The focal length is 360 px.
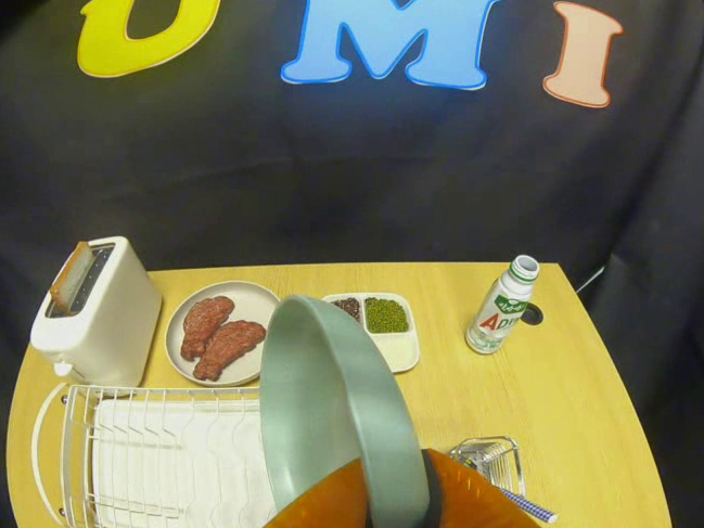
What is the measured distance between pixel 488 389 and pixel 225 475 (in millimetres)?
401

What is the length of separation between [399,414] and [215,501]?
0.393 meters

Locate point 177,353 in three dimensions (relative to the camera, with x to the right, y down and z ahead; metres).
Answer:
(-0.278, 0.147, 0.492)

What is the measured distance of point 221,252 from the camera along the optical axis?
2.353ft

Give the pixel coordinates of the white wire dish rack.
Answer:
[157,464]

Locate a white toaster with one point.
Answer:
(98, 314)

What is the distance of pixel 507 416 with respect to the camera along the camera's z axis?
0.430 m

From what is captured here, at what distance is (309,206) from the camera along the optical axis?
2.224 feet

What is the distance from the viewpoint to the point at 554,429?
0.404 m

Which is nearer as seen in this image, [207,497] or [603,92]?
[207,497]

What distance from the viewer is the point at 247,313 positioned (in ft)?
1.846

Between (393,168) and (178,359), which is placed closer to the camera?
(178,359)

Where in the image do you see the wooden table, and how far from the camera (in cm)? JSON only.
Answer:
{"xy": [570, 422], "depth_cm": 41.2}

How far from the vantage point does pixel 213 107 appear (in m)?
0.499

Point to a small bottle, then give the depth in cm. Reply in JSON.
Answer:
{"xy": [500, 305], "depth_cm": 43.9}

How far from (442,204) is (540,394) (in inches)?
18.03

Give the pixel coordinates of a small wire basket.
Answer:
(489, 461)

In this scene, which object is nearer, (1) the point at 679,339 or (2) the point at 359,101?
(2) the point at 359,101

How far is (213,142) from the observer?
21.51 inches

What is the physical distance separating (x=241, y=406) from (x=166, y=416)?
0.381 ft

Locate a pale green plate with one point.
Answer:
(331,401)

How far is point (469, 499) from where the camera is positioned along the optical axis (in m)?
0.080

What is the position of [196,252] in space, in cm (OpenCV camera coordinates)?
(-32.8, -3.9, 70.4)
